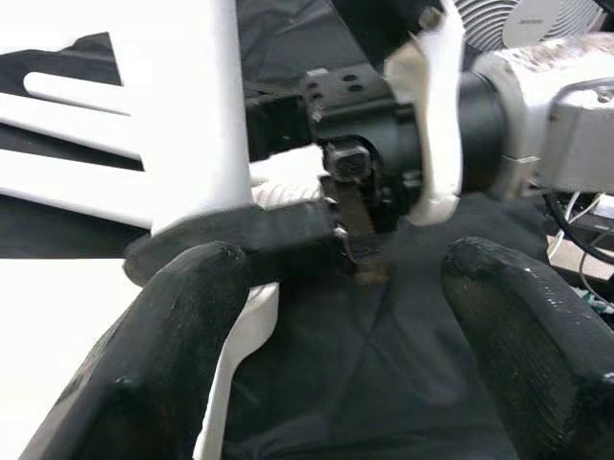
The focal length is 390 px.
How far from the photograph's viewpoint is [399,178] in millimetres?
132

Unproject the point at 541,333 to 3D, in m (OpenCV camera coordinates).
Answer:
(0.037, 0.017, 0.063)

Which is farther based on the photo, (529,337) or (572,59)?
(572,59)

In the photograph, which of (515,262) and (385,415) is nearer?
(515,262)

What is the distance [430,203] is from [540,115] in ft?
0.159

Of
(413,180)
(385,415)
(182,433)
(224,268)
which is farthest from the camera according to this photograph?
(385,415)

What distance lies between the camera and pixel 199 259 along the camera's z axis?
0.082m

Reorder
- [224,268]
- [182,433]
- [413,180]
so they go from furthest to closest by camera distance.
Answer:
[413,180], [224,268], [182,433]

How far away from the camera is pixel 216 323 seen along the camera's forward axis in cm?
7.7

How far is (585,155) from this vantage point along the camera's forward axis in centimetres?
13.7

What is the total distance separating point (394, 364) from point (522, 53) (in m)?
0.148

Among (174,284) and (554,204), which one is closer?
(174,284)

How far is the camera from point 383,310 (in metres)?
0.221

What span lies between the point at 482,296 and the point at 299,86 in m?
0.115

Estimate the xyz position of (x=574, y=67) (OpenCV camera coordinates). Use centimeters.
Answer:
(9.1, -5.6, 13.4)

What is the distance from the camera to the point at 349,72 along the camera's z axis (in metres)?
0.150

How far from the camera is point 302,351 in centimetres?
19.9

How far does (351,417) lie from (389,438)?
1.9 centimetres

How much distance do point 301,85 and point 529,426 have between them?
134mm

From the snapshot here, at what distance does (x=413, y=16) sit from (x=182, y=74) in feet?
0.250

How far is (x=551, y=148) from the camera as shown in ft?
0.458

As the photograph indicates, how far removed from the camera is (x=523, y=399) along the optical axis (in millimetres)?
67

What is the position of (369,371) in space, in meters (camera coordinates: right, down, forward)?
(0.028, 0.071, 0.193)
